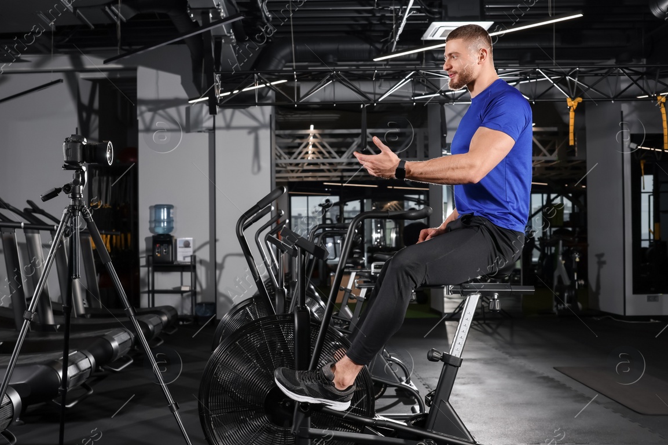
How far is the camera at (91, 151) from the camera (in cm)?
253.7
